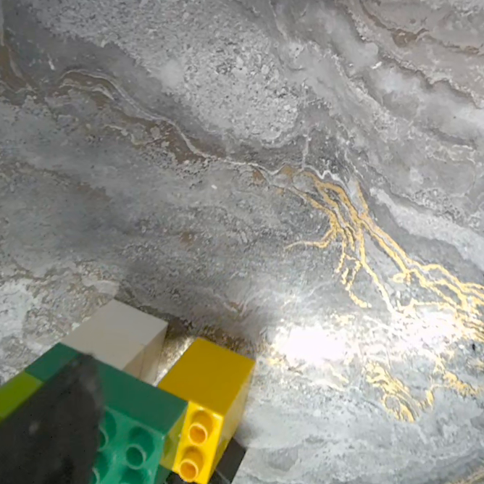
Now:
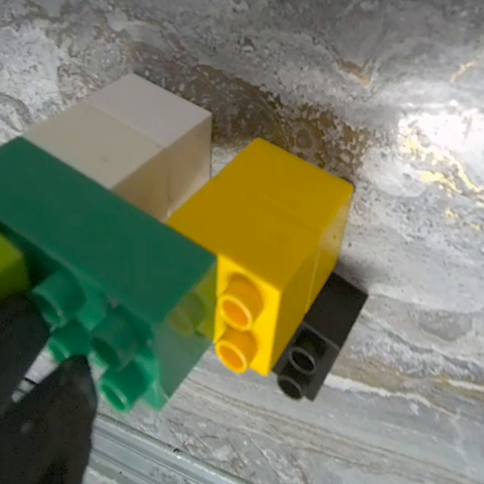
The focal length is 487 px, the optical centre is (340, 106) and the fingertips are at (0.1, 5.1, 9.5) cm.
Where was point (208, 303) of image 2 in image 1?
[173, 440]
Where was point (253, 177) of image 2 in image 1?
[201, 357]
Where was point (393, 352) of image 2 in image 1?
out of view
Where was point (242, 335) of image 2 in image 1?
[197, 452]
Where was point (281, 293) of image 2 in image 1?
[223, 420]
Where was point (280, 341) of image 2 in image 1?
[216, 457]
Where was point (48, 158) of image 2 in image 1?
[80, 353]
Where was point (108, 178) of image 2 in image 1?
[119, 363]
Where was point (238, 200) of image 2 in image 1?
[195, 370]
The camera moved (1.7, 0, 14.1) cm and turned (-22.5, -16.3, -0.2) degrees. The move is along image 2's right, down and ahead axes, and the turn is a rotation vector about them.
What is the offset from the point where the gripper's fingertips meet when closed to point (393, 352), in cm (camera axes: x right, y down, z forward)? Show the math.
In image 1: out of view, so can't triangulate
Depth ~ 15.4 cm
Right of the camera ~ 1.7 cm
Down from the camera ~ 7.3 cm
From the fingertips = (right, down, depth) - fingertips = (1.7, 7.3, 15.4) - (0.1, 5.1, 9.5) = (1.6, 2.2, 5.9) cm
Is that point where the fingertips would close? no
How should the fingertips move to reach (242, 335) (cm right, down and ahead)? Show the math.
In image 1: (197, 452)
Lens distortion: small, but non-square pixels can throw off triangulation
Depth ~ 11.3 cm
Right of the camera ~ -2.3 cm
Down from the camera ~ 5.0 cm
From the fingertips = (right, down, depth) - fingertips = (-2.3, 5.0, 11.3) - (0.1, 5.1, 9.5) = (-2.4, -0.1, 1.8) cm
Is that point where the fingertips would close? no
